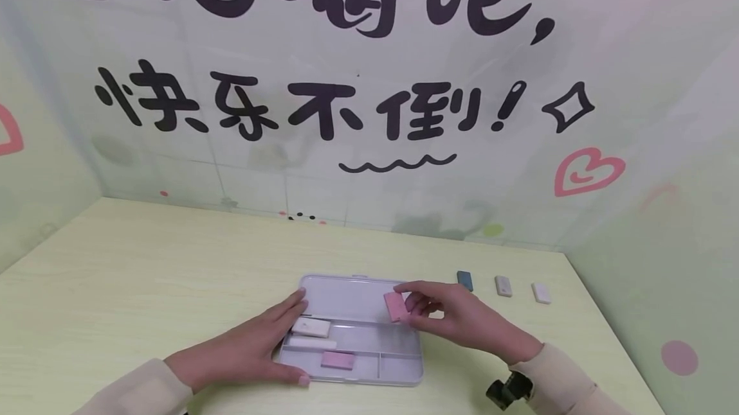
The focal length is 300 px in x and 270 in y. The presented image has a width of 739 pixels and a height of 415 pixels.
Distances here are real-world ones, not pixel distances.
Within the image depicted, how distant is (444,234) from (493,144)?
0.241m

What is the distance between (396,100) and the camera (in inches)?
16.61

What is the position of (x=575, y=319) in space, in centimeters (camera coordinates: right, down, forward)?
(36.9, 22.3, 51.5)

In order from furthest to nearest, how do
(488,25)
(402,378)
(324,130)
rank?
(324,130) → (402,378) → (488,25)

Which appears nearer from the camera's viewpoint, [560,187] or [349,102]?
[349,102]

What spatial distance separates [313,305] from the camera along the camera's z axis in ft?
1.546

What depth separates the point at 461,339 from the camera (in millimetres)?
343

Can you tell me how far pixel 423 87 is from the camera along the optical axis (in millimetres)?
410

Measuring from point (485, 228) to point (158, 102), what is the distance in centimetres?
61.3

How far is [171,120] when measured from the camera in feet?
1.563

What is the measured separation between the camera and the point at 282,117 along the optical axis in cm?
45.6

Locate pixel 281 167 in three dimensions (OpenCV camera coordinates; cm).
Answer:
(-15.3, -7.8, 53.4)

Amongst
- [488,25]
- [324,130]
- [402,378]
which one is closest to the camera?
[488,25]

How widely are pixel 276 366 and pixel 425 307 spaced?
0.204 metres

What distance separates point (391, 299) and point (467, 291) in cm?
10.4

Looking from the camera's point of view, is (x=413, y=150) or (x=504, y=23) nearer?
(x=504, y=23)

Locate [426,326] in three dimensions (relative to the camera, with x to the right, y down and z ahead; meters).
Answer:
(0.072, 0.166, 0.371)

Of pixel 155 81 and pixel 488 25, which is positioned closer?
pixel 488 25

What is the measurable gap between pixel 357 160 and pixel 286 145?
0.118 m

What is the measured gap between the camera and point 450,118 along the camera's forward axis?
1.482 ft

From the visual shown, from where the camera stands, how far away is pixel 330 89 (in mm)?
421

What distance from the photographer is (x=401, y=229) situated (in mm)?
638

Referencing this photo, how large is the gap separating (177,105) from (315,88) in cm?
21.0
